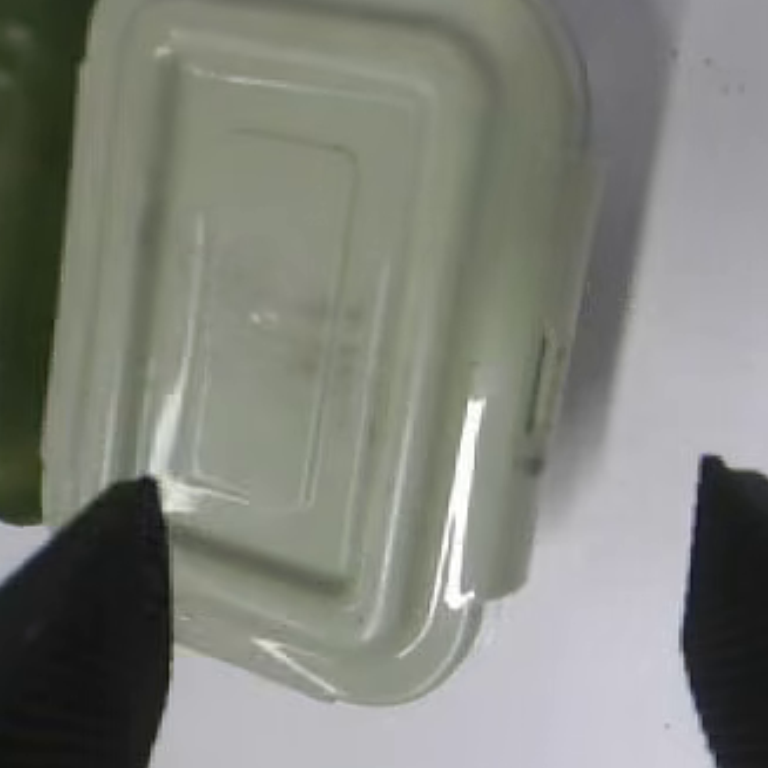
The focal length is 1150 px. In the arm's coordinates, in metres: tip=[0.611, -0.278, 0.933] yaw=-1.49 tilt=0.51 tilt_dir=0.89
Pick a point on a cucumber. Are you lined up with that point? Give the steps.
Cucumber: pixel (24, 146)
Where the gripper would land: (660, 378)
Offset right in the image: about -0.135 m
Offset up in the image: about 0.051 m
Image right, in the arm's axes = (cos(yaw), sin(yaw)) = (cos(-1.49), sin(-1.49)) = (0.081, -0.997)
Image up, in the arm's axes = (-sin(yaw), cos(yaw)) = (0.997, 0.081)
Move = offset right * image right + offset up * image up = -0.135 * (0.081, -0.997) + 0.051 * (0.997, 0.081) = (0.040, 0.139) m
Target = tip + move = (0.611, -0.278) + (0.040, 0.139) = (0.651, -0.139) m
Distance to move = sqrt(0.040^2 + 0.139^2) = 0.145 m
Lined up (within 0.02 m)? 0.145 >= 0.02, so no
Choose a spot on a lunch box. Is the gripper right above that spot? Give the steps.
Lunch box: pixel (311, 299)
Where the gripper would land: (660, 378)
Offset right in the image: about -0.056 m
Offset up in the image: about 0.020 m
Image right, in the arm's axes = (cos(yaw), sin(yaw)) = (cos(-1.49), sin(-1.49)) = (0.081, -0.997)
Image up, in the arm's axes = (-sin(yaw), cos(yaw)) = (0.997, 0.081)
Move = offset right * image right + offset up * image up = -0.056 * (0.081, -0.997) + 0.020 * (0.997, 0.081) = (0.015, 0.057) m
Target = tip + move = (0.611, -0.278) + (0.015, 0.057) = (0.626, -0.221) m
Distance to move = sqrt(0.015^2 + 0.057^2) = 0.059 m
Lined up (within 0.02 m)? 0.059 >= 0.02, so no
